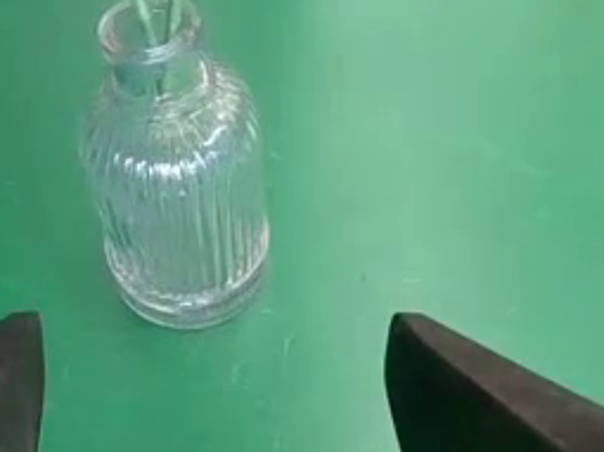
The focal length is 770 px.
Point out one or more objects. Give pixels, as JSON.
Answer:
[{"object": "ribbed clear vase", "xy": [176, 216]}]

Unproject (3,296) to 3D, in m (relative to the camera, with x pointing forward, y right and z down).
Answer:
(0.302, -0.124, 0.030)

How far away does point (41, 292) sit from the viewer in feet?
0.999

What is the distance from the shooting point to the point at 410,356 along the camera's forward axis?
0.332 ft

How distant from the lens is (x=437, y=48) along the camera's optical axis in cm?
39.0

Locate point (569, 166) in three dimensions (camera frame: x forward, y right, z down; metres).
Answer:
(0.350, 0.109, -0.025)

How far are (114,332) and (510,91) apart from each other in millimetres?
211

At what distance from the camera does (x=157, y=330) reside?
0.297m

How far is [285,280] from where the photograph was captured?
0.313m

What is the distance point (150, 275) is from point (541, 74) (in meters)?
0.215

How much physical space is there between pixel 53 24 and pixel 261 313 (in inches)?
8.18

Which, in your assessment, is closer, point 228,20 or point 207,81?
point 207,81

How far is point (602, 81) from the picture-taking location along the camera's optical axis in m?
0.379

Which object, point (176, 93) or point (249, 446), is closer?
point (176, 93)

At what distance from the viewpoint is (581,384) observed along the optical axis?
29.4 centimetres

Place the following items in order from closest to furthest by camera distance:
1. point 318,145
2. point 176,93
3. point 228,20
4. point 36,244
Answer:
1. point 176,93
2. point 36,244
3. point 318,145
4. point 228,20

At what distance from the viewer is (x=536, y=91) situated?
0.375m

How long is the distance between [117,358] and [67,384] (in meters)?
0.021
